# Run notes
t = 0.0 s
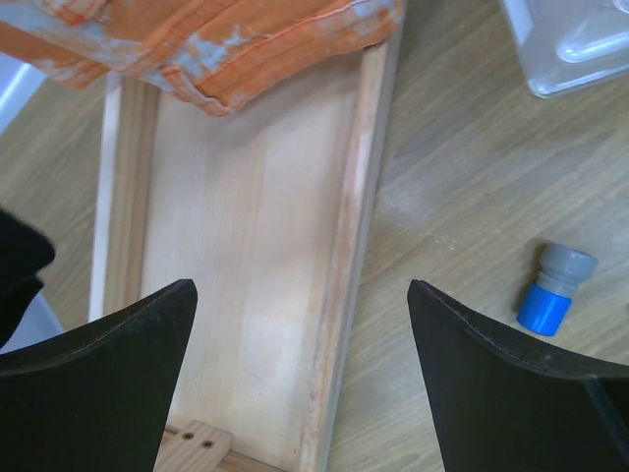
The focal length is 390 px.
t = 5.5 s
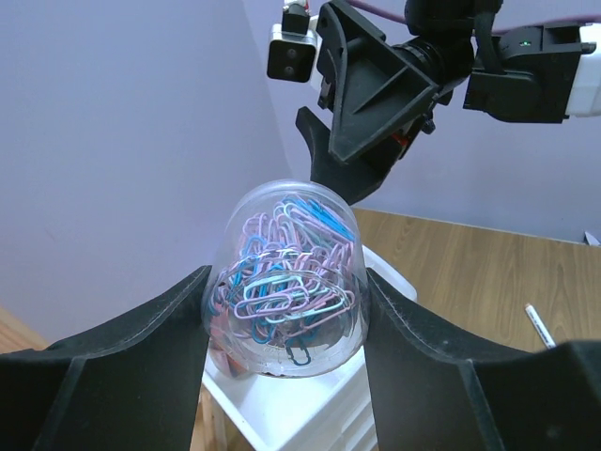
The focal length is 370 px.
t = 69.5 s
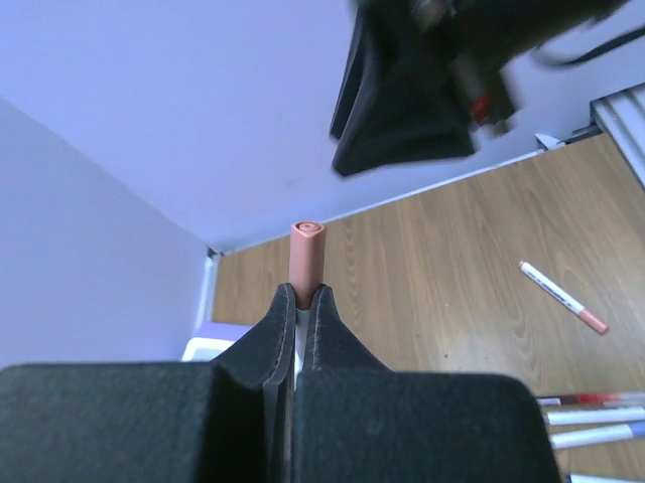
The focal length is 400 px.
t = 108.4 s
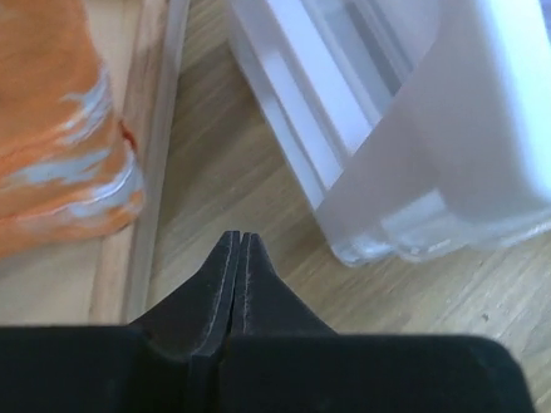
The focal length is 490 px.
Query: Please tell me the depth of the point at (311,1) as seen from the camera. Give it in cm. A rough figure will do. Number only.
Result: 17
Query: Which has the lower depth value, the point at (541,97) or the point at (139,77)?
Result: point at (541,97)
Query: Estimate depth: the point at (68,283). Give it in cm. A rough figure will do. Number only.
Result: 30
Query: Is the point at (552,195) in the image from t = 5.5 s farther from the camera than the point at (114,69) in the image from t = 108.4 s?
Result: yep
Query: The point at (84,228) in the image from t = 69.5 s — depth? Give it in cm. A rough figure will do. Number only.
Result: 60
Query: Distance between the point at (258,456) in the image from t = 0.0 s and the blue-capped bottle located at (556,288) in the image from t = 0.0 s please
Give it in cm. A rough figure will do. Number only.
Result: 30
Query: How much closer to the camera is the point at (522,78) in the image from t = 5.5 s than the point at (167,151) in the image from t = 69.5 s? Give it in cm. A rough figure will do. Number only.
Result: 37
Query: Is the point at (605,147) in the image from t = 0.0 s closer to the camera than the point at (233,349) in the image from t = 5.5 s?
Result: nope
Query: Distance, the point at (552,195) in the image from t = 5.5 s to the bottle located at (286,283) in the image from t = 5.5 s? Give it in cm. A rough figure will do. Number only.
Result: 77
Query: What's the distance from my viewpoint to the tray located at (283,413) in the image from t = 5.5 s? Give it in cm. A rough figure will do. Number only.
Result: 37
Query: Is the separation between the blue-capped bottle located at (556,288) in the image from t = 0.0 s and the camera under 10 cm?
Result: nope
